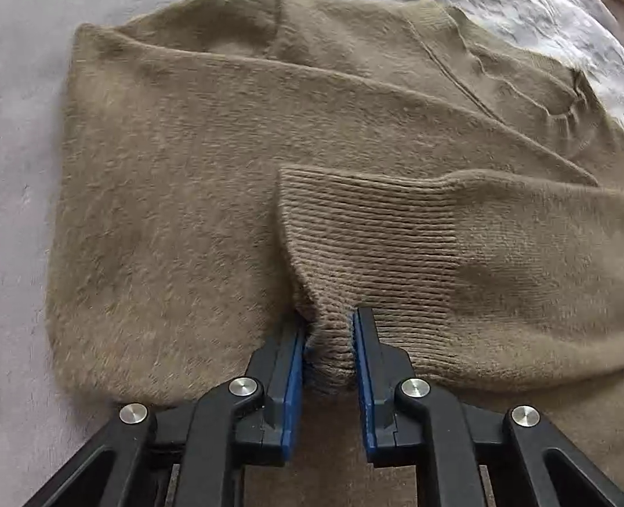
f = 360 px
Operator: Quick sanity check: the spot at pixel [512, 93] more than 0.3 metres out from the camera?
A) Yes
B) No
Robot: B) No
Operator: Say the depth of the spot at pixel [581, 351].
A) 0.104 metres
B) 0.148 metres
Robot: B) 0.148 metres
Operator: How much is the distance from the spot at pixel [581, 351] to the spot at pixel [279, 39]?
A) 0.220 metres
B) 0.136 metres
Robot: A) 0.220 metres
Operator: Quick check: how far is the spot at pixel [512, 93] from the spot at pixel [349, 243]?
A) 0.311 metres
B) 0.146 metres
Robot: B) 0.146 metres
